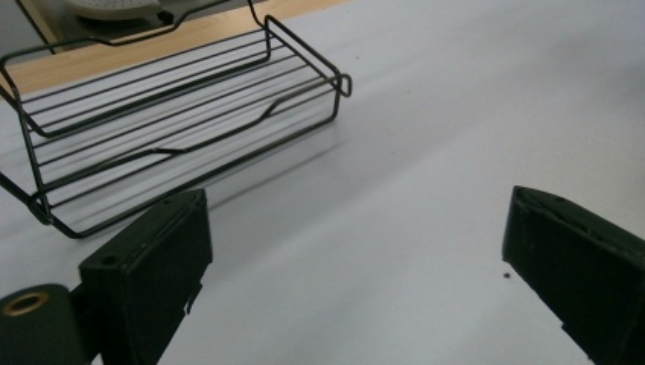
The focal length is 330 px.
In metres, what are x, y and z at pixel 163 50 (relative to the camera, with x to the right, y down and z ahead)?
(-0.174, -0.144, 0.357)

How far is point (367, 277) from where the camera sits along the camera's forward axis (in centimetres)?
19.2

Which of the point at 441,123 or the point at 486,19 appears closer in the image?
the point at 441,123

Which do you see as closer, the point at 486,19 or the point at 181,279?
the point at 181,279

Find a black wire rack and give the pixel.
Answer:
(174,114)

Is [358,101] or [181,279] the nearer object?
[181,279]

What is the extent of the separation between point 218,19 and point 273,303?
1.209ft

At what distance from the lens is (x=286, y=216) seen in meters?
0.216

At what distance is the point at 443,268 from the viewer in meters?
0.197

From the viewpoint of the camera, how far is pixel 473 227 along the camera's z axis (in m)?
0.215

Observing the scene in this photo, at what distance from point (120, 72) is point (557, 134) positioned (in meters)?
0.390

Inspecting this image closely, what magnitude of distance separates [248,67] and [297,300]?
8.95 inches

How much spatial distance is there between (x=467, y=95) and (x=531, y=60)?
10.7 cm

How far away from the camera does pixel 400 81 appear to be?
0.311m

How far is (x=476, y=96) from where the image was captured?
301mm

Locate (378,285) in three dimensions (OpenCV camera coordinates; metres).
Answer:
(0.032, 0.059, 0.190)

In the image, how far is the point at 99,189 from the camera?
0.224m

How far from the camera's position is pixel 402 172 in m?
0.242
